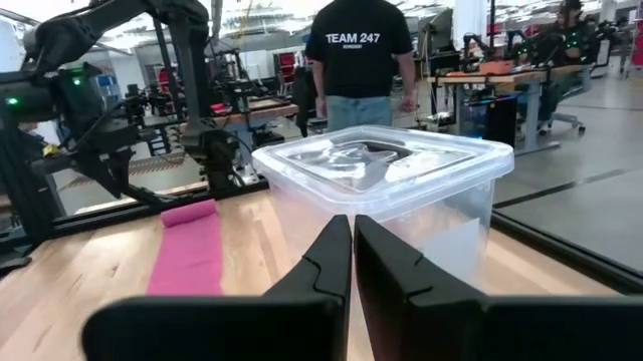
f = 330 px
Tell me how far into the scene the surface at <101, 236> sits, measured from the camera.
61.5cm.

between the surface at <18, 324> and the surface at <51, 236> which is further from camera
The surface at <51, 236>.

what depth is the surface at <392, 337> at
7.0cm.

camera to the surface at <179, 36> distance pls
63.3cm.

Distance of the surface at <508, 121> from the lens?
315.8cm.

Distance of the surface at <463, 243> from the lens?
31.5cm.

